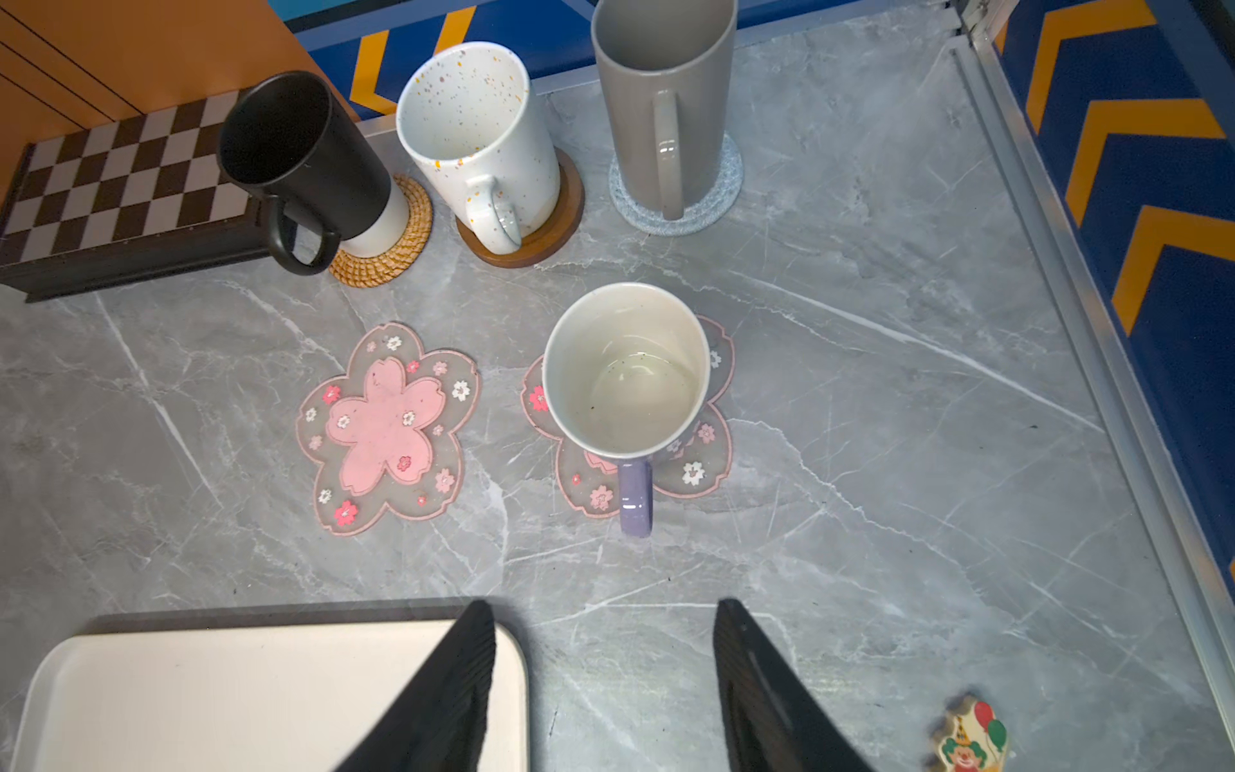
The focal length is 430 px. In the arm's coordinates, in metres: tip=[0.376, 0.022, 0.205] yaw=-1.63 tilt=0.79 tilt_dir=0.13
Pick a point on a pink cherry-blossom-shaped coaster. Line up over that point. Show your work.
Pink cherry-blossom-shaped coaster: pixel (695, 468)
Going straight down, the gripper lands at: (657, 554)
Error right in the image ~ 0.027 m
Error up in the image ~ 0.050 m
Image right, in the arm's axes = (cos(yaw), sin(yaw)) = (cos(-1.63), sin(-1.63)) = (-0.059, -0.998)
Image up, in the arm's axes = (-sin(yaw), cos(yaw)) = (0.998, -0.059)
Move = error right * image right + error up * image up = 0.027 * (-0.059, -0.998) + 0.050 * (0.998, -0.059) = (0.048, -0.030) m
Goal = tip + move = (0.376, 0.022) + (0.048, -0.030) = (0.424, -0.008) m
Distance to move = sqrt(0.048**2 + (-0.030)**2) = 0.057 m
Lined up before the move (within 0.02 m)? 0.057 >= 0.02, so no
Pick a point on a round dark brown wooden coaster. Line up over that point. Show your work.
Round dark brown wooden coaster: pixel (555, 227)
Going straight down, the gripper lands at: (657, 554)
Error right in the image ~ -0.070 m
Error up in the image ~ 0.227 m
Image right, in the arm's axes = (cos(yaw), sin(yaw)) = (cos(-1.63), sin(-1.63)) = (-0.059, -0.998)
Image up, in the arm's axes = (-sin(yaw), cos(yaw)) = (0.998, -0.059)
Move = error right * image right + error up * image up = -0.070 * (-0.059, -0.998) + 0.227 * (0.998, -0.059) = (0.231, 0.056) m
Goal = tip + move = (0.376, 0.022) + (0.231, 0.056) = (0.607, 0.078) m
Distance to move = sqrt(0.231**2 + 0.056**2) = 0.238 m
Lined up before the move (within 0.02 m)? 0.238 >= 0.02, so no
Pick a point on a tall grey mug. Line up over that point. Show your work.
Tall grey mug: pixel (661, 100)
Going straight down, the gripper lands at: (657, 554)
Error right in the image ~ 0.019 m
Error up in the image ~ 0.224 m
Image right, in the arm's axes = (cos(yaw), sin(yaw)) = (cos(-1.63), sin(-1.63)) = (-0.059, -0.998)
Image up, in the arm's axes = (-sin(yaw), cos(yaw)) = (0.998, -0.059)
Move = error right * image right + error up * image up = 0.019 * (-0.059, -0.998) + 0.224 * (0.998, -0.059) = (0.222, -0.032) m
Goal = tip + move = (0.376, 0.022) + (0.222, -0.032) = (0.598, -0.010) m
Distance to move = sqrt(0.222**2 + (-0.032)**2) = 0.224 m
Lined up before the move (within 0.02 m)? 0.224 >= 0.02, so no
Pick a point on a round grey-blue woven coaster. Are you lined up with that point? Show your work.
Round grey-blue woven coaster: pixel (708, 200)
Going straight down, the gripper lands at: (657, 554)
Error right in the image ~ 0.050 m
Error up in the image ~ 0.237 m
Image right, in the arm's axes = (cos(yaw), sin(yaw)) = (cos(-1.63), sin(-1.63)) = (-0.059, -0.998)
Image up, in the arm's axes = (-sin(yaw), cos(yaw)) = (0.998, -0.059)
Move = error right * image right + error up * image up = 0.050 * (-0.059, -0.998) + 0.237 * (0.998, -0.059) = (0.234, -0.064) m
Goal = tip + move = (0.376, 0.022) + (0.234, -0.064) = (0.610, -0.042) m
Distance to move = sqrt(0.234**2 + (-0.064)**2) = 0.243 m
Lined up (within 0.02 m)? 0.243 >= 0.02, so no
